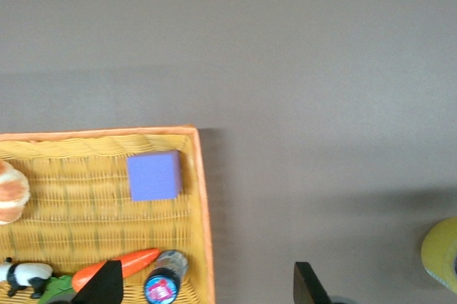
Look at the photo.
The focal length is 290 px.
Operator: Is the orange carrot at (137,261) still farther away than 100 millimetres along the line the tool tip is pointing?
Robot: yes
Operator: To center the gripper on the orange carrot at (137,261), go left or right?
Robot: left
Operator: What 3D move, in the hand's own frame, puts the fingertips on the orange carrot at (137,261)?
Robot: left: 126 millimetres, down: 103 millimetres, forward: 270 millimetres
